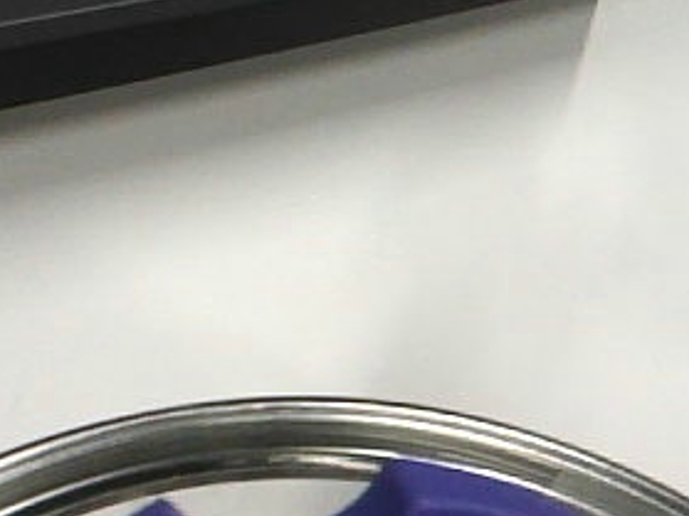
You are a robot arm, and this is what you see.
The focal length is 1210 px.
Is it the case that the surface at (35, 60) is closer to the camera than the surface at (660, 364)? (Y/N)
Y.
what depth is the surface at (141, 20) at
Tell me briefly.
About 33.1 cm.
i need the depth for the surface at (576, 319)
Tell me briefly.
Looks like 55.7 cm.
Estimate how far from the lens the surface at (255, 337) is. Tell me briefly.
The camera is 46.1 cm from the surface at (255, 337).
Need depth of the surface at (398, 40) from the camera. Tell me briefly.
Roughly 46.4 cm.
Not the pixel distance, the real one: how far is the surface at (53, 403) from the surface at (576, 319)? Tell me briefly.
approx 25.1 cm
Tell me the distance between the surface at (35, 60) and the surface at (398, 40). Tell me briefly.
approx 17.9 cm
